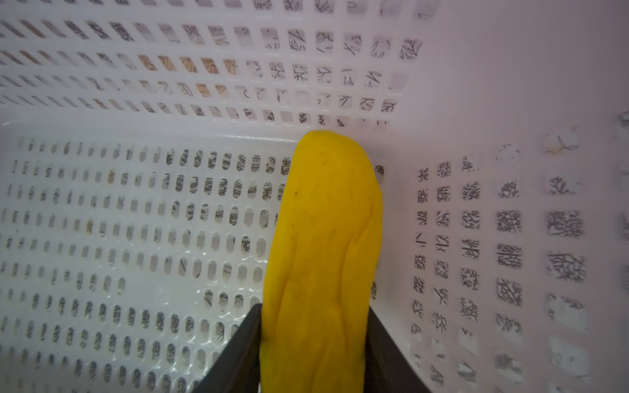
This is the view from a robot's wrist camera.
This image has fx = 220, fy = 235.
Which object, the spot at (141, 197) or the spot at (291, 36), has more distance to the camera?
In this photo, of the spot at (141, 197) and the spot at (291, 36), the more distant one is the spot at (141, 197).
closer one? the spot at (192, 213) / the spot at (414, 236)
Comparing how far the spot at (192, 213) and the spot at (414, 236) are from the camera, the nearer is the spot at (414, 236).
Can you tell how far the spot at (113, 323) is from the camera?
Seen from the camera, the spot at (113, 323) lies at a depth of 13.9cm.
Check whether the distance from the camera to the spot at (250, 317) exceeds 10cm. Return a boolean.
False
